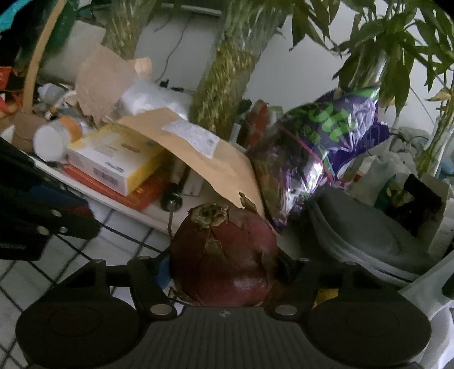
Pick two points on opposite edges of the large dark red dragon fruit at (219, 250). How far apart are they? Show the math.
Real size ≈ 5.9 cm
Edge pixels: (170, 250), (278, 250)
Size in pixels = 278 - 170 = 108 px
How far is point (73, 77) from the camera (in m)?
0.566
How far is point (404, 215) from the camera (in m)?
0.280
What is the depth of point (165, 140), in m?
0.176
